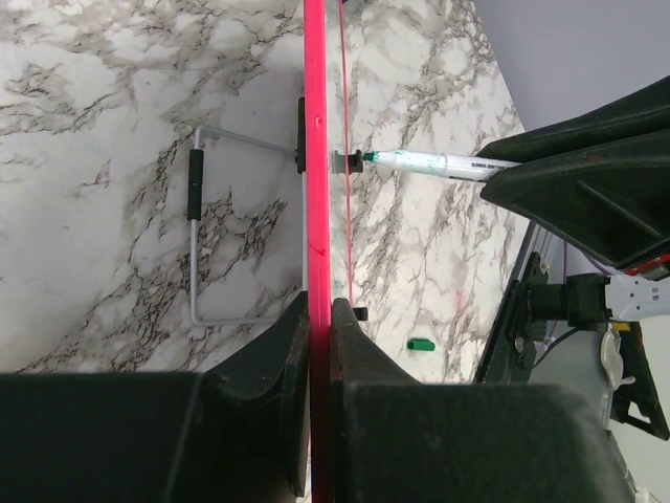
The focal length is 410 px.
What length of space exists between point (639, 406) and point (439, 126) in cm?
112.9

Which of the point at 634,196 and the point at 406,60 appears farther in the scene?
the point at 406,60

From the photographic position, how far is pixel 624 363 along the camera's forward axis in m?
1.14

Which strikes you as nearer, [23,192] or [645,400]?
[23,192]

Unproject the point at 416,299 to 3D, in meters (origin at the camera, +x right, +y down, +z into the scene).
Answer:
(0.095, 0.052, 0.499)

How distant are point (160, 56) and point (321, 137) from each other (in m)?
0.25

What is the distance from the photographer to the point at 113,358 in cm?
26.5

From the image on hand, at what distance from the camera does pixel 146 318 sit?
281 millimetres

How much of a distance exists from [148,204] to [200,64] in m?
0.12

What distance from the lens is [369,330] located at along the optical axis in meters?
0.44

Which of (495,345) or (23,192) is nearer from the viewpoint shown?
(23,192)

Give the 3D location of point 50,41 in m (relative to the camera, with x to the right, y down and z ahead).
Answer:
(-0.180, -0.135, 0.254)

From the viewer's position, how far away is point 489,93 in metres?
0.69

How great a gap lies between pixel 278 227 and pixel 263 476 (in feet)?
1.01

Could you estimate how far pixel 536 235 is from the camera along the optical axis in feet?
2.56

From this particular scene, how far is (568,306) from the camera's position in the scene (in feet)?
2.12

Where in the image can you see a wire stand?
(195,199)

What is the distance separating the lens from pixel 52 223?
24.7 centimetres
